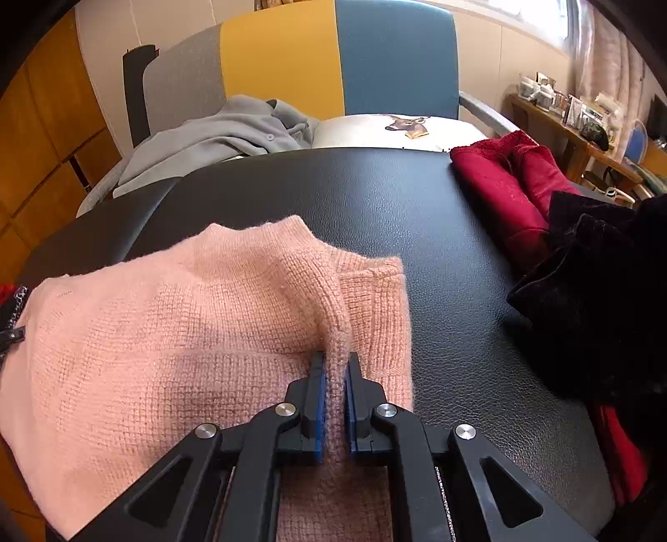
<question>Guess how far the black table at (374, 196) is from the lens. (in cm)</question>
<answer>23 cm</answer>
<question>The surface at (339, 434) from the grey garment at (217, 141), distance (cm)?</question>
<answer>67 cm</answer>
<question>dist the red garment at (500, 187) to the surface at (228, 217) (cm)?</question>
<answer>27 cm</answer>
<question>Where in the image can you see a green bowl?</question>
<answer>No green bowl in view</answer>
